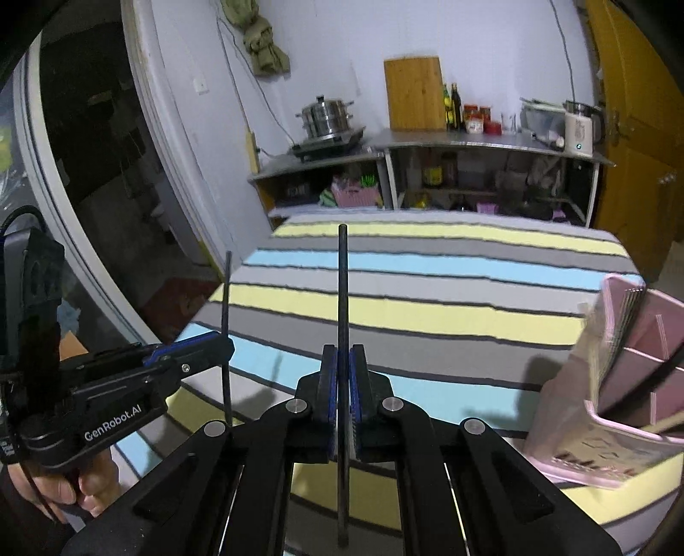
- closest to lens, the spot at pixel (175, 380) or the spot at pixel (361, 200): spot at pixel (175, 380)
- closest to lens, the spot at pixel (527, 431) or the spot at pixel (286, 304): spot at pixel (527, 431)
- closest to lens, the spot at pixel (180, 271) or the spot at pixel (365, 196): spot at pixel (365, 196)
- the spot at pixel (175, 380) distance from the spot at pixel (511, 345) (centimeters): 30.0
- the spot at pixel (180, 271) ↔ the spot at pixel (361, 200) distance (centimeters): 182.1
